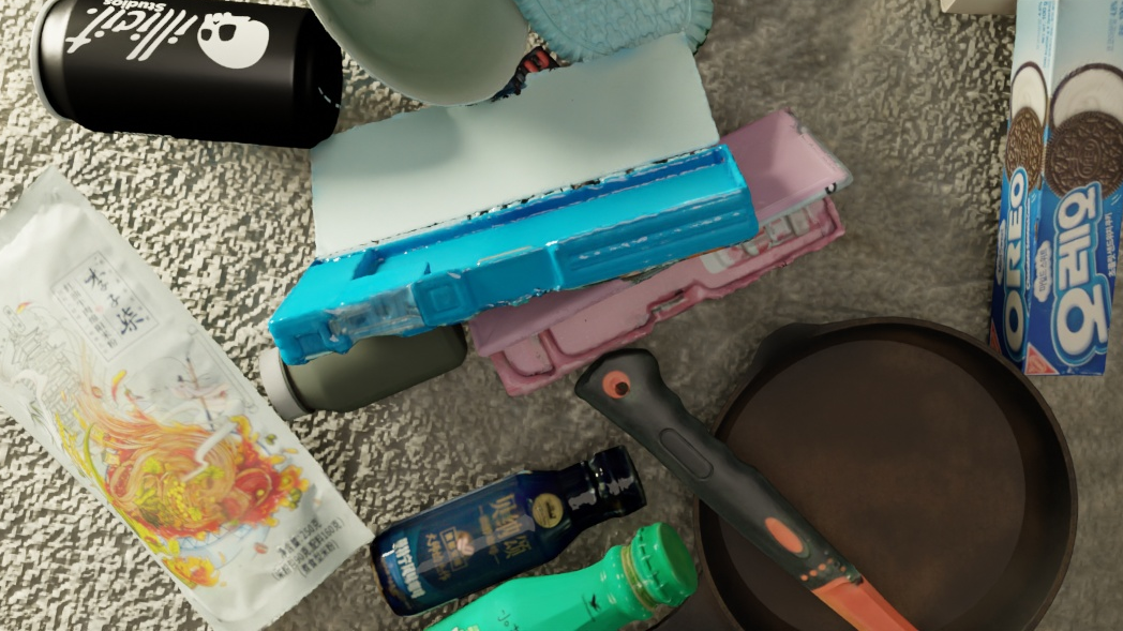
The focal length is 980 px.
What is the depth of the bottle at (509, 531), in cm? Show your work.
Endpoints: (378, 580), (638, 474)
Actual span ≈ 16.6 cm
Span in pixels = √((638 - 378)² + (580 - 474)²) = 281 px
Distance from the camera = focal length · actual span / span in pixels = 980 · 16.6 / 281 = 57.9 cm
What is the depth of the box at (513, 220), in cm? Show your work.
Endpoints: (269, 322), (745, 182)
Actual span ≈ 27.5 cm
Span in pixels = √((745 - 269)² + (322 - 182)²) = 496 px
Distance from the camera = focal length · actual span / span in pixels = 980 · 27.5 / 496 = 54.3 cm
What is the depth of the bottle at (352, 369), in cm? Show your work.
Endpoints: (263, 385), (465, 359)
Actual span ≈ 11.9 cm
Span in pixels = √((465 - 263)² + (385 - 359)²) = 204 px
Distance from the camera = focal length · actual span / span in pixels = 980 · 11.9 / 204 = 57.2 cm
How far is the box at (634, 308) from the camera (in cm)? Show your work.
Endpoints: (474, 347), (842, 163)
Actual span ≈ 23.9 cm
Span in pixels = √((842 - 474)² + (347 - 163)²) = 411 px
Distance from the camera = focal length · actual span / span in pixels = 980 · 23.9 / 411 = 57.0 cm
